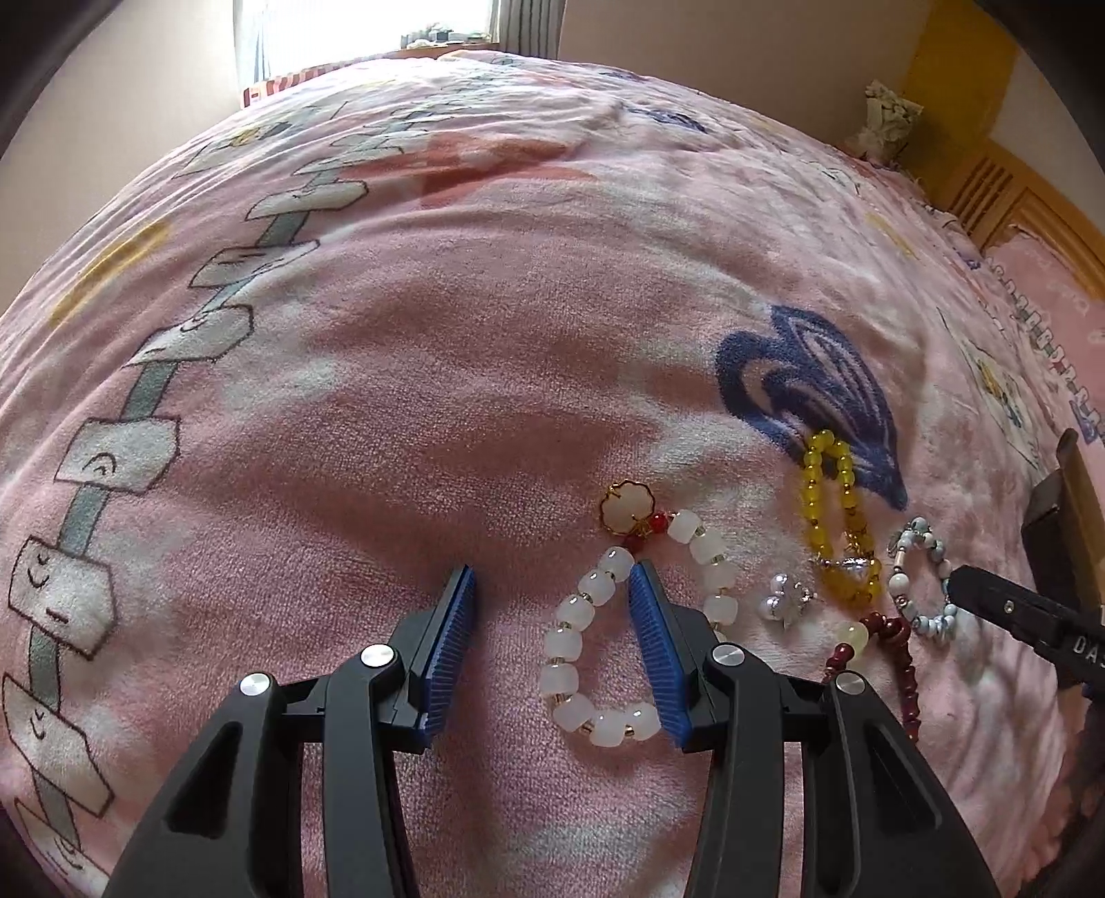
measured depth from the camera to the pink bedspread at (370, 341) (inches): 5.4
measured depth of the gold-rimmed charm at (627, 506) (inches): 5.0
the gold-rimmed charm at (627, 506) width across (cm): 1.7
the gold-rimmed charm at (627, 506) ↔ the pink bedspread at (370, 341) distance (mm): 105
